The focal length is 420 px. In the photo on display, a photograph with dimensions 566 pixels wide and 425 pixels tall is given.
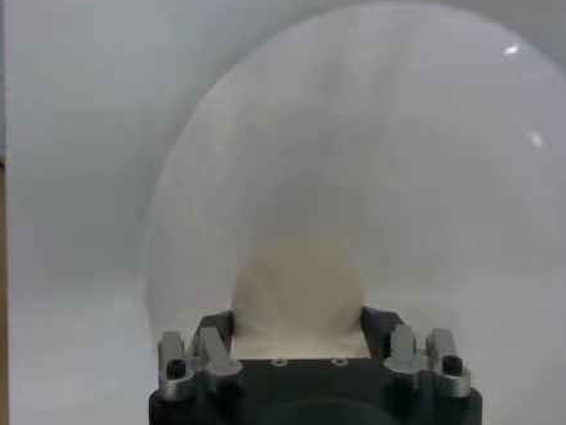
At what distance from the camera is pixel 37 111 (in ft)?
0.78

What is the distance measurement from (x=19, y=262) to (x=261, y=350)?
0.486 feet

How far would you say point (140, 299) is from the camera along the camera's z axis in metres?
0.25

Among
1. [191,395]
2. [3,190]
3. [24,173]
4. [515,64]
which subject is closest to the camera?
[191,395]

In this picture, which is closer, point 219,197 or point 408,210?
point 219,197

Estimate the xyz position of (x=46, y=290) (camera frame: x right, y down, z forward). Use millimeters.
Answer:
(-137, 45, 240)

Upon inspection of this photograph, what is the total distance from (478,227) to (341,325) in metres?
0.12

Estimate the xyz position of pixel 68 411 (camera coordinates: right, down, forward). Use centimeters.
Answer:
(-12.7, 11.8, 24.2)

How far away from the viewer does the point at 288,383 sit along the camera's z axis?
0.491 feet

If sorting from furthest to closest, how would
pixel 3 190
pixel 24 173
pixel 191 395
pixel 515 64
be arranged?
pixel 3 190 > pixel 515 64 > pixel 24 173 > pixel 191 395

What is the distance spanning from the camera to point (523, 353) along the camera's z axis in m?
0.28

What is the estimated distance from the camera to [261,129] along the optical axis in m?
0.25

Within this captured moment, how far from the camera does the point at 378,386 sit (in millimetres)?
151

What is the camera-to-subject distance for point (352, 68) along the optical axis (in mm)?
250

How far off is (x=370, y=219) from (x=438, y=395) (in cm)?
13.1

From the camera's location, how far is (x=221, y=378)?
0.15 meters

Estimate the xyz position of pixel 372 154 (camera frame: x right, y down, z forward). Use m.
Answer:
(0.056, -0.036, 0.264)

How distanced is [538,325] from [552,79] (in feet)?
0.53

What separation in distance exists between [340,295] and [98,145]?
0.533 feet

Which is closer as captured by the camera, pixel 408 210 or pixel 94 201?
pixel 94 201

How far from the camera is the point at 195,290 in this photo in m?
0.24

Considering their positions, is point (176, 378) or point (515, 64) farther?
point (515, 64)

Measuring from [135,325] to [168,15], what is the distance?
0.605 ft
